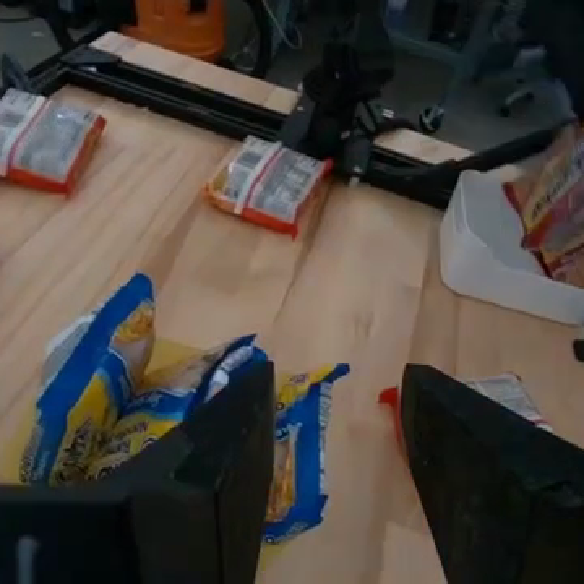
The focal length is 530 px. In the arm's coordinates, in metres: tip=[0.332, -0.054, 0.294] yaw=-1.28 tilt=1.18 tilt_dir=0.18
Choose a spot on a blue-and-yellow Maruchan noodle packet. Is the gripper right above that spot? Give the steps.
Blue-and-yellow Maruchan noodle packet: at (297, 502)
Spot straight below the gripper: below the picture
Offset right in the picture ≈ 0.038 m
Offset up in the picture ≈ 0.066 m
Picture right, in the arm's axes = (cos(yaw), sin(yaw)) = (cos(-1.28), sin(-1.28)) = (0.287, -0.958)
Picture up, in the arm's axes = (-sin(yaw), cos(yaw)) = (0.958, 0.287)
Move = offset right * picture right + offset up * picture up = 0.038 * (0.287, -0.958) + 0.066 * (0.958, 0.287) = (0.074, -0.017) m
New position = tip + move = (0.332, -0.054) + (0.074, -0.017) = (0.406, -0.071) m
Length of the move = sqrt(0.074^2 + (-0.017)^2) = 0.076 m
Lined up (within 0.02 m)? 0.076 >= 0.02, so no
